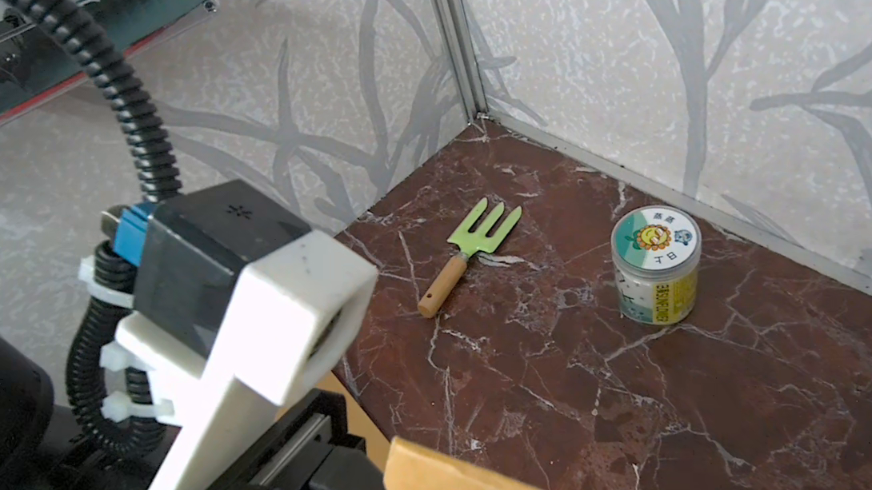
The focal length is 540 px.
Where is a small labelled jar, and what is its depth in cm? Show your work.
Location: (657, 236)
Edges: (614, 265), (698, 265)
Size in pixels = 698 - 614 = 84 px
Real size ≈ 7.6 cm
Distance = focal length × real size / size in pixels = 540 × 7.6 / 84 = 48.9 cm
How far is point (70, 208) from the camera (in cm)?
59.6
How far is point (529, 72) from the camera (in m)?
0.774
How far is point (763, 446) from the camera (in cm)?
47.2
